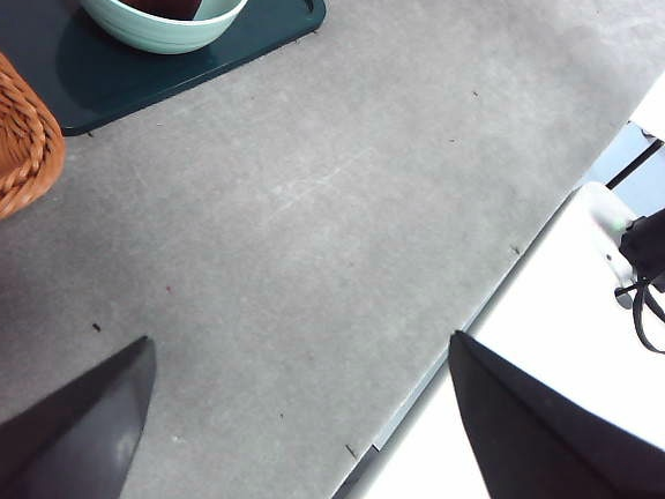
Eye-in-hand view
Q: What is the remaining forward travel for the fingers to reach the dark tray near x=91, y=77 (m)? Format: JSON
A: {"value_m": 0.25}
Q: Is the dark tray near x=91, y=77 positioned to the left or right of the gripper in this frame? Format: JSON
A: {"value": "left"}
